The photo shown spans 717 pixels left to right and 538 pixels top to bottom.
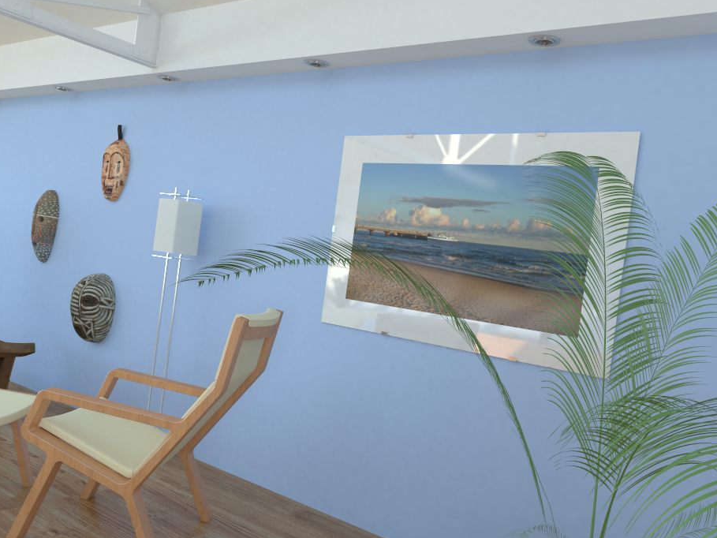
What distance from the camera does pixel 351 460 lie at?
3.34m

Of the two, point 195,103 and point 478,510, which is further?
point 195,103

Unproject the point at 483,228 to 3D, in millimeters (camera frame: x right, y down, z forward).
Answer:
(535, -174, 2997)

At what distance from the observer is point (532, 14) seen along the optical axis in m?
2.72

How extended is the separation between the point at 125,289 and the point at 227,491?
1625 millimetres

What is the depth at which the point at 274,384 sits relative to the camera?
12.0 feet

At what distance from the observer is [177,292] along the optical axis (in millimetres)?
4016

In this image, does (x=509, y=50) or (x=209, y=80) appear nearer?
(x=509, y=50)

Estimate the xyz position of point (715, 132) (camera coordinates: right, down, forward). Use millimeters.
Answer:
(1262, -481, 2491)

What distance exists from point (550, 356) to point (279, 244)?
62.0 inches

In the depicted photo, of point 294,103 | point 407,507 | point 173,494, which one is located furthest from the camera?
point 294,103

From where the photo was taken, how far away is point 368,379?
3.31m

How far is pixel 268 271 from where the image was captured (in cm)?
375

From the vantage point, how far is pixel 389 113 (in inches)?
132

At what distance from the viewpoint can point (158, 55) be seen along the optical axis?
13.6ft

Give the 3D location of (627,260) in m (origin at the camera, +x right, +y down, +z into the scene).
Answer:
(1.01, -0.03, 2.64)

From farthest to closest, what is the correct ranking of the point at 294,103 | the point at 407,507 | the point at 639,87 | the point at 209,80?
the point at 209,80 → the point at 294,103 → the point at 407,507 → the point at 639,87

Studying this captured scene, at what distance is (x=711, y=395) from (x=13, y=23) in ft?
16.3

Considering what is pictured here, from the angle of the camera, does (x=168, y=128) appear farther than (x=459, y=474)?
Yes

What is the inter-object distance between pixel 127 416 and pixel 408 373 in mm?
1241

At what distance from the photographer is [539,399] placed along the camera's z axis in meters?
2.81

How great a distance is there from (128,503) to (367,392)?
1191 millimetres

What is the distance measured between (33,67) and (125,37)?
1115 mm
